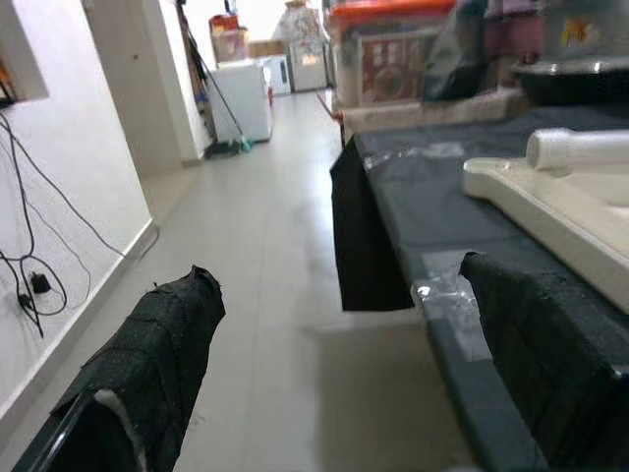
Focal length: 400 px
1. How far into the scene is the surface at (450, 206), counting from the camera (cm)?
Roughly 48.7 centimeters
2. i need the depth for the surface at (126, 397)
Give it in cm.
Roughly 6.1 centimeters
3. Determine whether the surface at (605, 391) is positioned at a distance of less than 3 centimeters from the camera. (Y/N)
N
4. Determine whether the surface at (488, 249) is located at a distance greater than 19 centimeters from the camera. (Y/N)
Y
5. nearer the camera? the surface at (341, 119) or the surface at (130, 450)
The surface at (130, 450)
